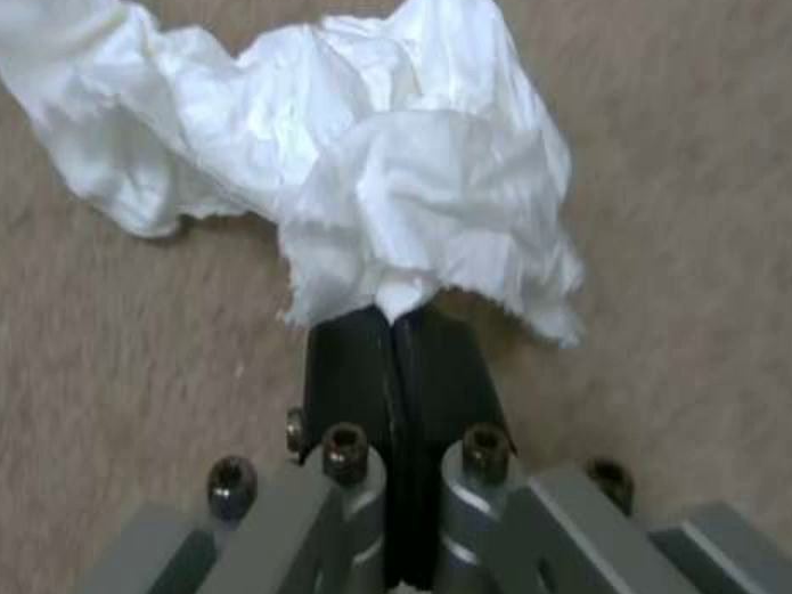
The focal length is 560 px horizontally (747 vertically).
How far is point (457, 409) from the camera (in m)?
0.104
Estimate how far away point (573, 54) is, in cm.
16.2
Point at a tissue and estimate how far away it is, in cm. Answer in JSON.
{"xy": [398, 146], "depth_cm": 12.0}
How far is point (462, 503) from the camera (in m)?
0.091
